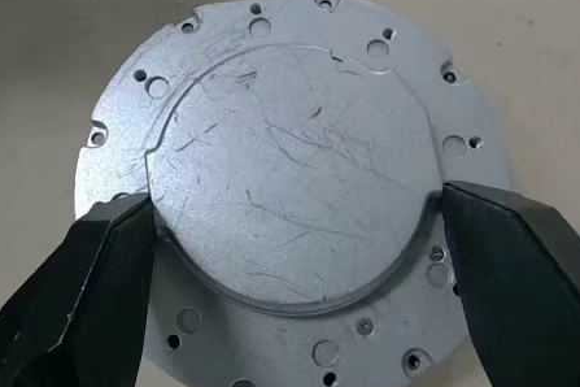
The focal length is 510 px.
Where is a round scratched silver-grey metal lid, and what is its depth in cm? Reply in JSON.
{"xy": [292, 127], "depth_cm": 10.1}
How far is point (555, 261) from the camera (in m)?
0.067
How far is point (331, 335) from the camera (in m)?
0.096
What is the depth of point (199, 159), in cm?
10.1
